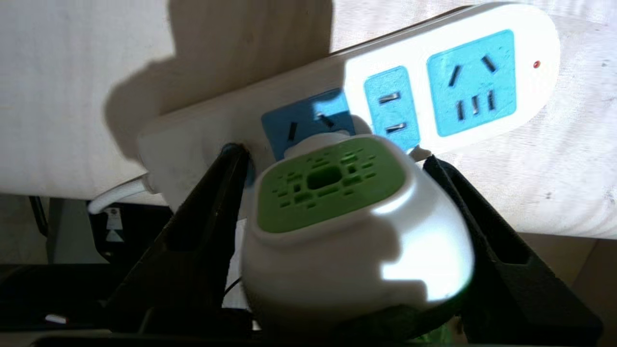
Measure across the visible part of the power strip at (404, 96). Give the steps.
True size ≈ 19.7 cm
Endpoints: (152, 181), (559, 45)
Apparent size = √((559 − 152)² + (181 − 45)²) = 429 px
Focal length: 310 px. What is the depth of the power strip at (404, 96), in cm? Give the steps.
Depth = focal length × true size / apparent size = 310 × 19.7 / 429 = 14.2 cm
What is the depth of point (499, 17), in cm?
13.2
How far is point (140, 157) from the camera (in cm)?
15.9
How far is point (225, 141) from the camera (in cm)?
14.2
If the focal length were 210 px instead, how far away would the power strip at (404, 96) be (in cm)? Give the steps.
Depth = focal length × true size / apparent size = 210 × 19.7 / 429 = 9.6 cm
